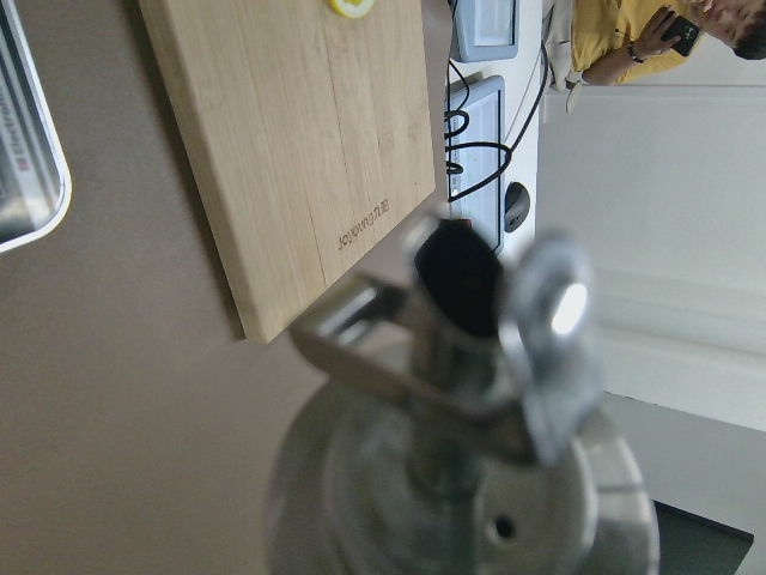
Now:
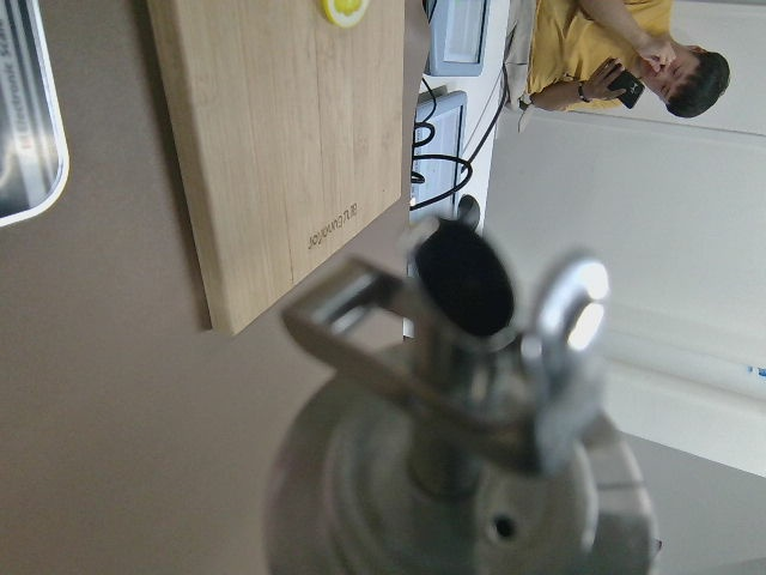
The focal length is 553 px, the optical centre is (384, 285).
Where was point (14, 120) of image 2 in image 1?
[9, 143]
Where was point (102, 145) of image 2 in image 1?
[110, 161]
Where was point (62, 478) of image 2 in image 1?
[104, 497]
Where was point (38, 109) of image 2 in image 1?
[34, 131]
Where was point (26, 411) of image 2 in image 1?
[60, 432]
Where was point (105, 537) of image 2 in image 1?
[155, 553]
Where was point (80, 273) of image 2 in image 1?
[101, 292]
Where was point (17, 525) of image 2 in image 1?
[62, 545]
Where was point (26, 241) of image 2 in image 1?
[42, 263]
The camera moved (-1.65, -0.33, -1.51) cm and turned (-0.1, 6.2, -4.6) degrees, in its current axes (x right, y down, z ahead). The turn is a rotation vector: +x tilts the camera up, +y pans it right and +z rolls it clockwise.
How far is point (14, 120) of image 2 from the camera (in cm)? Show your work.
Match in image 1: (9, 143)
Lens distortion: small
With the camera's turn undone = (9, 143) rotated by (0.1, -6.2, 4.6) degrees = (-72, 95)
Parallax in x = -72 - 14 = -86 px
Pixels from centre = -72 - 384 = -456 px
Depth = (focal length * move right - pixels from centre * move ahead) / parallax = (553 * (-1.65) - (-456) * (-1.51)) / (-86) = (-912.45 - 688.56) / (-86) = -1601.01 / (-86) = 18.6 cm
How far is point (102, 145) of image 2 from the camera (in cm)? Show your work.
Match in image 1: (110, 161)
Lens distortion: small
With the camera's turn undone = (110, 161) rotated by (0.1, -6.2, 4.6) degrees = (43, 127)
Parallax in x = 43 - 102 = -59 px
Pixels from centre = 43 - 384 = -341 px
Depth = (focal length * move right - pixels from centre * move ahead) / parallax = (553 * (-1.65) - (-341) * (-1.51)) / (-59) = (-912.45 - 514.91) / (-59) = -1427.36 / (-59) = 24.2 cm
